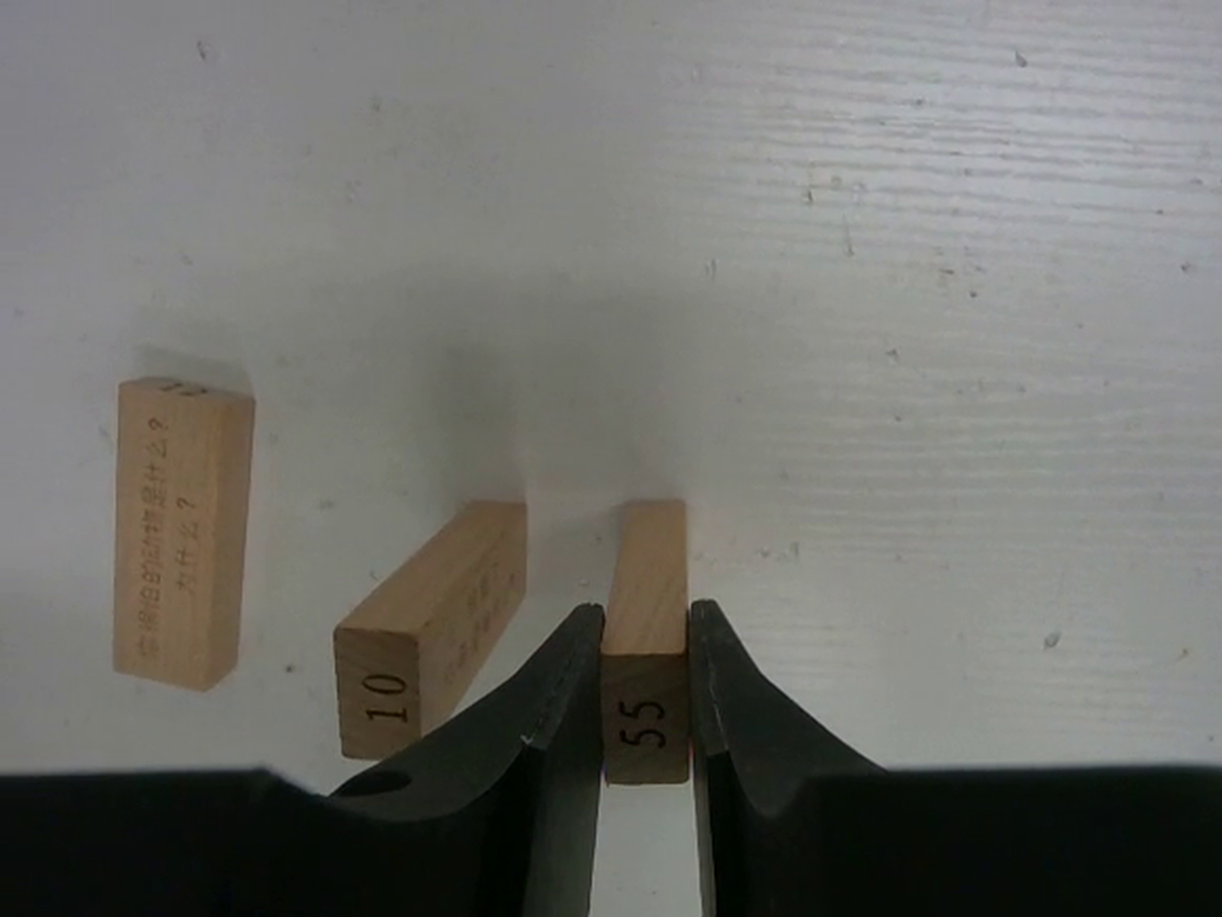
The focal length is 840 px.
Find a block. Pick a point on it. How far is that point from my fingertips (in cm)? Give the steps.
Where the fingertips would meet: pixel (649, 620), depth ≈ 14.9 cm
Block: pixel (184, 433), depth ≈ 18.9 cm
Forward = object depth − fingertip depth = 18.9 − 14.9 = 4.0 cm
Right of the fingertips ≈ -10.8 cm
Down from the fingertips ≈ -3.7 cm
Straight-line distance = √(forward² + right² + down²) = √(4.0² + (-10.8)² + (-3.7)²) = 12.1 cm
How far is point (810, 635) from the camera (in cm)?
20.7
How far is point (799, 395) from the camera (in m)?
0.190
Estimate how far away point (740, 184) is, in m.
0.178
